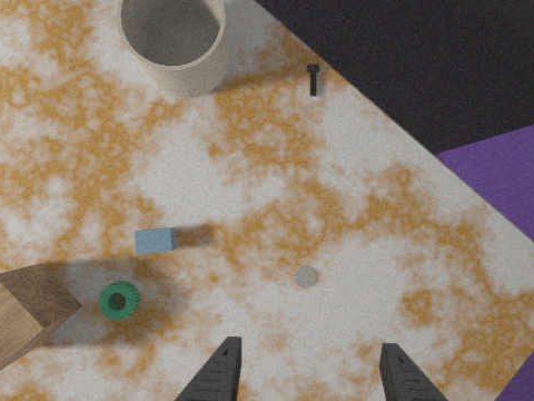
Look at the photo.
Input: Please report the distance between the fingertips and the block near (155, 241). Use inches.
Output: 10.3 in
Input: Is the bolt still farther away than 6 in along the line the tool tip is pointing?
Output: yes
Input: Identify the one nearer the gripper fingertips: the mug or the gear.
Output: the gear
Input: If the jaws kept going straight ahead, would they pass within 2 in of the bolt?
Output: yes
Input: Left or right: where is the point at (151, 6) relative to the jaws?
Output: left
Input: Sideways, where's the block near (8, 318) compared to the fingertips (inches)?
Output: left 7.8 in
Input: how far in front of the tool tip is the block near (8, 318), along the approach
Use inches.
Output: 5.5 in
